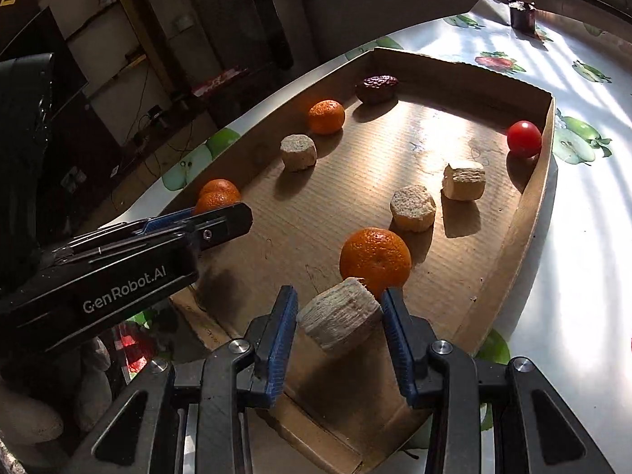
camera to the shallow cardboard tray at pixel [342, 410] distance pls
(in centimetres) Roughly is fine. Leave out the unit.
11
camera to the cherry tomato at pixel [522, 134] distance pls
(in centimetres) Roughly is fine. Leave out the unit.
16
camera to the tan chunk at pixel [339, 318] distance pls
(in centimetres) Roughly is fine. Leave out the unit.
11
Do you know how wide the tan chunk at pixel [339, 318] is, in centimetres? Roughly is fine. Leave out the unit.
3
